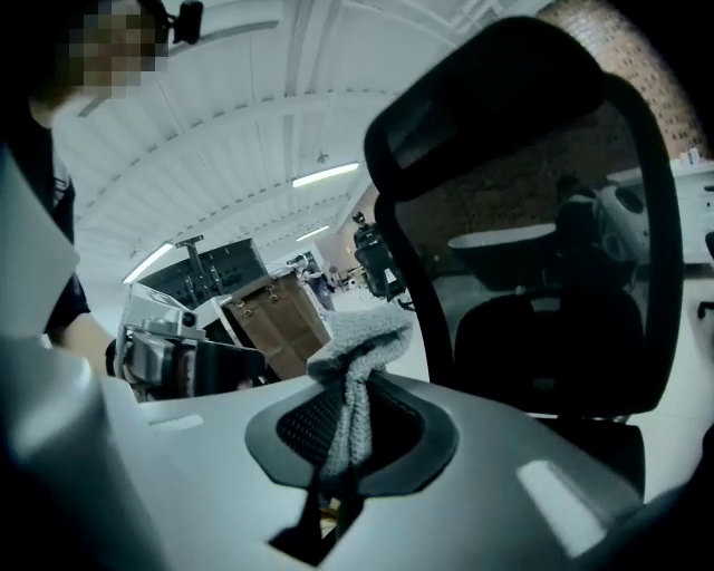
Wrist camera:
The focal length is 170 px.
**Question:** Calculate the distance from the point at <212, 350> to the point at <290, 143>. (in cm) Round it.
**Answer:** 280 cm.

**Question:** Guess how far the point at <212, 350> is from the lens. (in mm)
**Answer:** 141 mm.

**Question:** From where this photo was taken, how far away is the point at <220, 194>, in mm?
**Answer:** 2010 mm.

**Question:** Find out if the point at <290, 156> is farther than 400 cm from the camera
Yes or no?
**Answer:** No.

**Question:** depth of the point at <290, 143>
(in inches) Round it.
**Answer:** 74 in.

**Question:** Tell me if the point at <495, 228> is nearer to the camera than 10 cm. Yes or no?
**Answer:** No.

